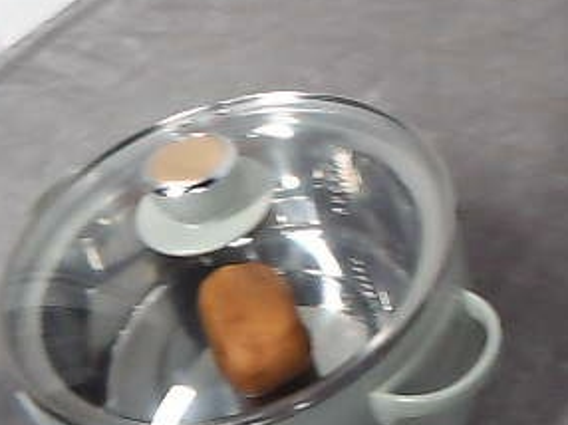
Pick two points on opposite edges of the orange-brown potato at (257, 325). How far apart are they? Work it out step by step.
Real span: about 4.9 cm
Endpoints: (211, 343), (296, 310)
Span in the image = sqrt((296 - 211)^2 + (343 - 310)^2) = 91 px
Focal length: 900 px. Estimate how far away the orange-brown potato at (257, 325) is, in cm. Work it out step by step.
Depth = focal length * real span / span in the image = 900 * 4.9 / 91 = 48.5 cm
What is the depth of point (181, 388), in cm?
54.3
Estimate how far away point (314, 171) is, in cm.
52.9
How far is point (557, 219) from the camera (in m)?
0.604
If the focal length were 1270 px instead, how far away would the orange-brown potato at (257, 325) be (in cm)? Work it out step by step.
Depth = focal length * real span / span in the image = 1270 * 4.9 / 91 = 68.4 cm
